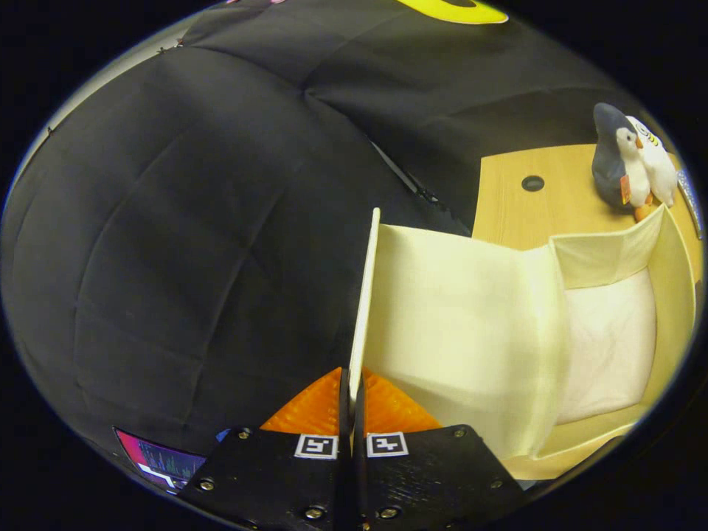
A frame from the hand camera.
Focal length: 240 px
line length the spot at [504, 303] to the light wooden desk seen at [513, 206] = 351 millimeters
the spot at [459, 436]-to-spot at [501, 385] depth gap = 101 millimeters
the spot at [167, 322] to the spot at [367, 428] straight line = 579 millimeters
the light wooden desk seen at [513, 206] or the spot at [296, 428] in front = The spot at [296, 428]
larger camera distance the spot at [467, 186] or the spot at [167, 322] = The spot at [467, 186]
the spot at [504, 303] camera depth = 204 millimeters
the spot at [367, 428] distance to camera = 78 millimeters
